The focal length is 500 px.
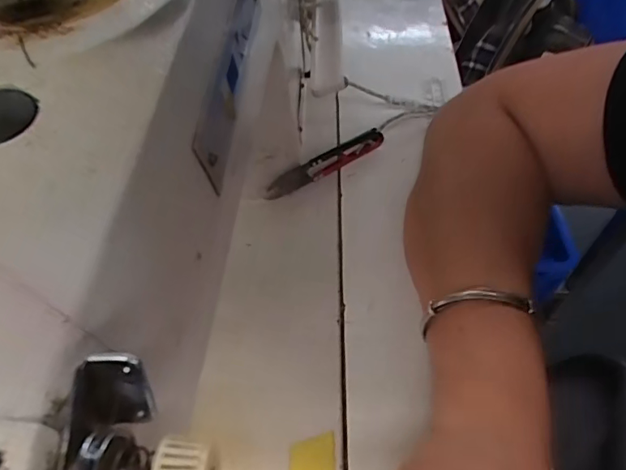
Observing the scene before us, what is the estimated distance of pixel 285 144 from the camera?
359 millimetres

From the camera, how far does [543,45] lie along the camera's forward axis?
650mm

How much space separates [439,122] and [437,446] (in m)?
0.211

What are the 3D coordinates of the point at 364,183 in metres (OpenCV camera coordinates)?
(0.040, -0.040, 0.395)

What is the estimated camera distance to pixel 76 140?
0.387 feet

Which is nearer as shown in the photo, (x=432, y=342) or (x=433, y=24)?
(x=432, y=342)

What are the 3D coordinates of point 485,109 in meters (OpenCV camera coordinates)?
(0.109, -0.080, 0.320)

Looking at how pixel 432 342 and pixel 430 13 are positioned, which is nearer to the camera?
pixel 432 342

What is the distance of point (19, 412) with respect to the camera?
0.281ft

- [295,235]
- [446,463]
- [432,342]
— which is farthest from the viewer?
[295,235]

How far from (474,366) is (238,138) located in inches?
7.86

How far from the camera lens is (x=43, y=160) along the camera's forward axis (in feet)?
0.370

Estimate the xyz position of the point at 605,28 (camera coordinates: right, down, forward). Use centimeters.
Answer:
(36.9, -26.0, 63.5)

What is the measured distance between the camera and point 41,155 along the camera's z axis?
0.113 metres

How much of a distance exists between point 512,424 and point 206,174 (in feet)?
0.581

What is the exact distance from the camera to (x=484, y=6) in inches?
25.60

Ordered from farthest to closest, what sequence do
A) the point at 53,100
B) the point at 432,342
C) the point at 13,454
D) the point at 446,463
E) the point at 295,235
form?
the point at 295,235, the point at 432,342, the point at 446,463, the point at 53,100, the point at 13,454

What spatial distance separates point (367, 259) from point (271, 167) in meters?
0.096

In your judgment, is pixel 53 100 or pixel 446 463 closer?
pixel 53 100

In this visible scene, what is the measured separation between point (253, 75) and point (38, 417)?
0.765ft

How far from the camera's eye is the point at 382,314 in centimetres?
33.4

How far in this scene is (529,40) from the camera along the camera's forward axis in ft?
2.083

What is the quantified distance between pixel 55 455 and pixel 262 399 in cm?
23.3
